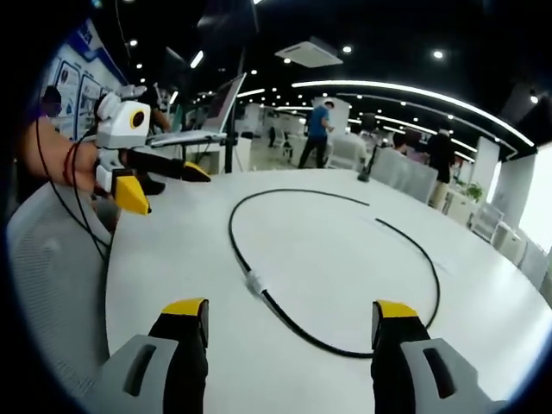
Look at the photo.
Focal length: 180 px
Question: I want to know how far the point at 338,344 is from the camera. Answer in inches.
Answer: Its depth is about 6.3 in.

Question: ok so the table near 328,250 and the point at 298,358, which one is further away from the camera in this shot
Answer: The table near 328,250.

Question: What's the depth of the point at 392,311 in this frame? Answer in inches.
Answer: Roughly 3.1 in.

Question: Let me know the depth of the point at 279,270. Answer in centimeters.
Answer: The point at 279,270 sits about 25.9 cm away.

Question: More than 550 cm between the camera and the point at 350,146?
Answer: No

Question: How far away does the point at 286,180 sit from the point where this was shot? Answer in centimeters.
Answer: Maybe 66.8 cm.

